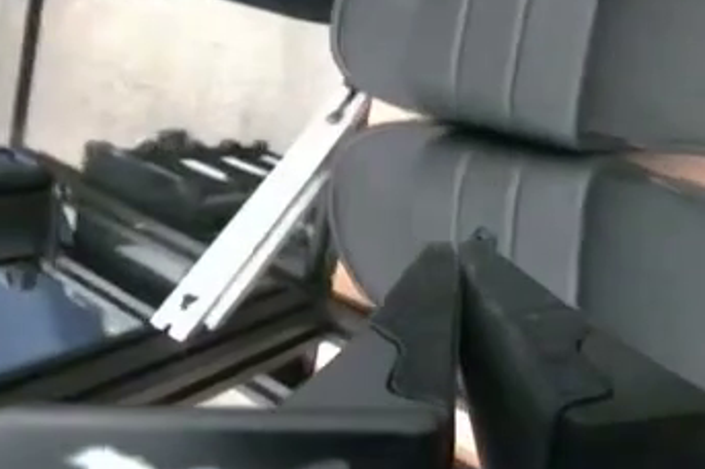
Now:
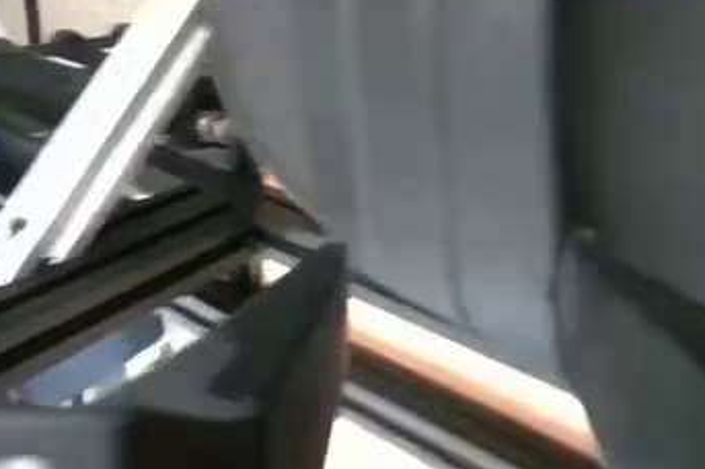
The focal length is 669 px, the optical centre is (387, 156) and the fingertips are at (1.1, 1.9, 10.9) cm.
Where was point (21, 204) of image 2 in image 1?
[191, 283]
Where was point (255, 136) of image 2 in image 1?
[346, 256]
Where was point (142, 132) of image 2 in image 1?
[276, 241]
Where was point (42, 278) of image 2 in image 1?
[193, 342]
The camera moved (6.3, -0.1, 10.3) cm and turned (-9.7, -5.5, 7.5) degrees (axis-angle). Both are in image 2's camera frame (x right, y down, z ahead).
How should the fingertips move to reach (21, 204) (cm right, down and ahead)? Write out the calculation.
Same point in image 1: (191, 283)
Lens distortion: small
Without the rotation = (191, 283) rotated by (9.7, 5.5, -7.5) degrees = (272, 186)
Disparity in x = 272 - 21 = 251 px
Pixels from centre = 272 - 387 = -115 px
Depth = (focal length × move right - pixels from centre × move ahead) / disparity = (669 × 6.3 - (-115) × 10.3) / 251 = (4214.7 - (-1184.5)) / 251 = 5399.2 / 251 = 21.5 cm
Right of the camera = (x - centre x) × depth / focal length = (21 - 387) × 21.5 / 669 = -11.8 cm
Down from the camera = (y - centre y) × depth / focal length = (204 - 156) × 21.5 / 669 = 1.5 cm
Offset = (right, down, depth) - fingertips = (-11.8, 1.5, 21.5) - (1.1, 1.9, 10.9) = (-12.9, -0.4, 10.6) cm
Between the fingers? no
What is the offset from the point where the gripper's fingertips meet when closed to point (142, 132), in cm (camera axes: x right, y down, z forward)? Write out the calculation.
Same point in image 1: (276, 241)
Lens distortion: small
Without the rotation = (276, 241) rotated by (9.7, 5.5, -7.5) degrees = (346, 137)
Disparity in x = 346 - 142 = 204 px
Pixels from centre = 346 - 387 = -41 px
Depth = (focal length × move right - pixels from centre × move ahead) / disparity = (669 × 6.3 - (-41) × 10.3) / 204 = (4214.7 - (-422.3)) / 204 = 4637 / 204 = 22.7 cm
Right of the camera = (x - centre x) × depth / focal length = (142 - 387) × 22.7 / 669 = -8.3 cm
Down from the camera = (y - centre y) × depth / focal length = (132 - 156) × 22.7 / 669 = -0.8 cm
Offset = (right, down, depth) - fingertips = (-8.3, -0.8, 22.7) - (1.1, 1.9, 10.9) = (-9.4, -2.7, 11.8) cm
Between the fingers? no
